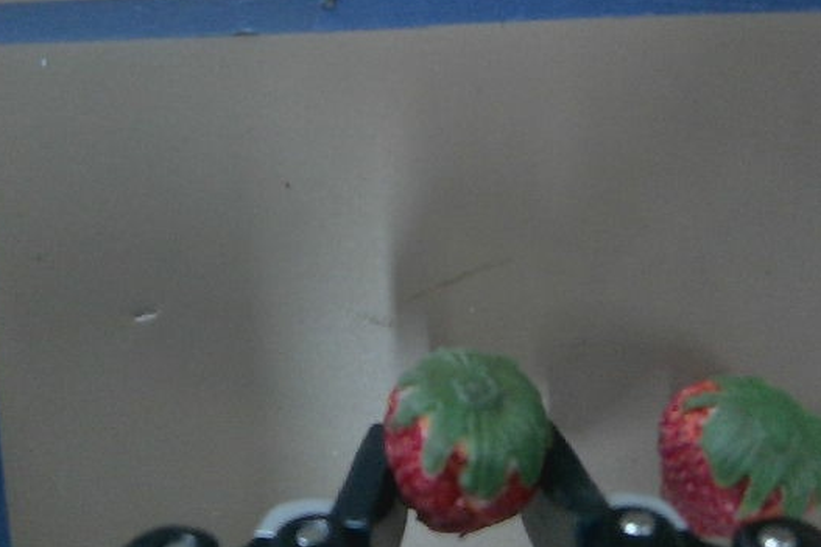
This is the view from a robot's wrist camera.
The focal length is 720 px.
Quick one: fingertip distance to the strawberry @ (465, 444)?
About 3.7 centimeters straight-line.

